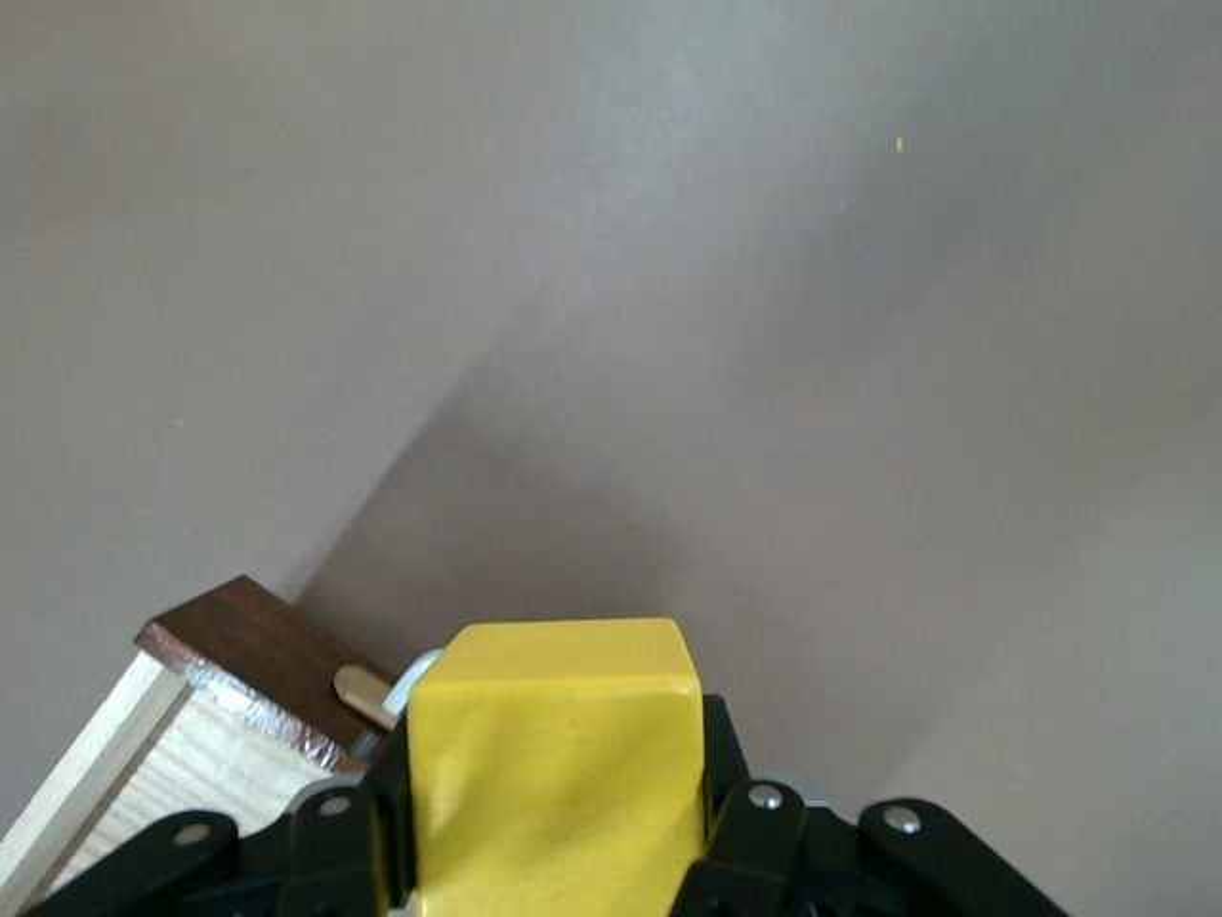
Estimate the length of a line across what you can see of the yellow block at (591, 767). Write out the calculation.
Actual span ≈ 5.0 cm
Edges: (411, 767), (701, 767)
Span in pixels = 701 - 411 = 290 px
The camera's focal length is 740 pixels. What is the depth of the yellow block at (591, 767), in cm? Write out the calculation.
Depth = focal length · actual span / span in pixels = 740 · 5.0 / 290 = 12.8 cm
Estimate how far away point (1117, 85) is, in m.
0.41
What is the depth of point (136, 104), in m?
0.39
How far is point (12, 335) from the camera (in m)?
0.40
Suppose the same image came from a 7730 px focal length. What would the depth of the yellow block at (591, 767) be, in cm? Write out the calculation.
Depth = focal length · actual span / span in pixels = 7730 · 5.0 / 290 = 133.3 cm
